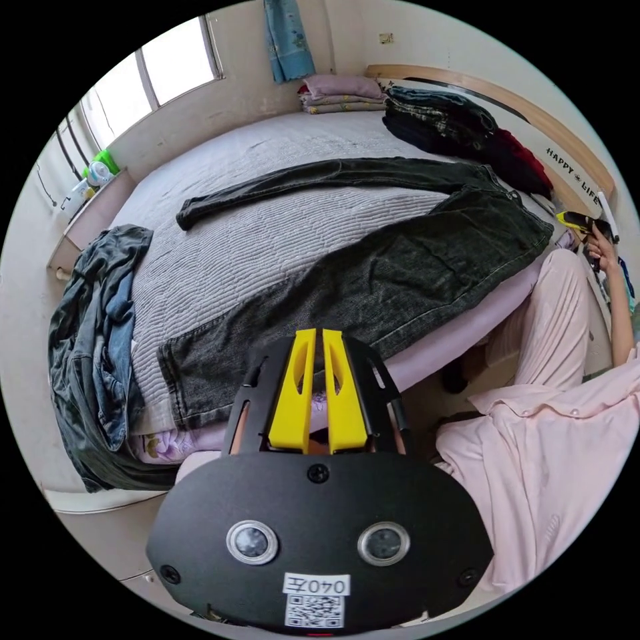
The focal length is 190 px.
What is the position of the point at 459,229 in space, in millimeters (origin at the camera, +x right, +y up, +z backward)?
(282, 187, -296)

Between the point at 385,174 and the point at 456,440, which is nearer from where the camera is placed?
the point at 456,440

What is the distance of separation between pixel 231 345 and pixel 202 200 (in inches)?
19.15

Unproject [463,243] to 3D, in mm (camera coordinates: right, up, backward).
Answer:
(278, 151, -285)

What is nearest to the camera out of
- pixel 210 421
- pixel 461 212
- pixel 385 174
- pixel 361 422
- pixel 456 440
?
pixel 361 422

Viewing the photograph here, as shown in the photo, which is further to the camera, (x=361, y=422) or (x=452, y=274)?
(x=452, y=274)

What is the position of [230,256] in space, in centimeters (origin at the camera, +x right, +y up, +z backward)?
(-16.8, 11.9, -32.0)

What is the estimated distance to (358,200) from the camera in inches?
14.12

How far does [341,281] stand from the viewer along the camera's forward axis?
0.886 feet

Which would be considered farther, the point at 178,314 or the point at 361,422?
the point at 178,314

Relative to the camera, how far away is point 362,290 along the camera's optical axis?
265mm

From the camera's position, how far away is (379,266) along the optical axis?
27.1 centimetres

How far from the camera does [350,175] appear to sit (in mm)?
387

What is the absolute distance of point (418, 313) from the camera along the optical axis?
0.24 meters

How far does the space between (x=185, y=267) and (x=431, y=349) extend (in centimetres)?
48.3

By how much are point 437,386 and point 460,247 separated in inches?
25.99

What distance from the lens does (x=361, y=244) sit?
0.935 ft

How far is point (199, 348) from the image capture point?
0.25 meters

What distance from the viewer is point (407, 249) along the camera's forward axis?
0.932ft

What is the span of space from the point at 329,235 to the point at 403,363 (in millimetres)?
243

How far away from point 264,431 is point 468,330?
314 millimetres

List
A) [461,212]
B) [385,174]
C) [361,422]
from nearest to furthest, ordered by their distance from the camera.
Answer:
[361,422], [461,212], [385,174]

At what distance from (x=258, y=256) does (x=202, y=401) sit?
0.818 ft
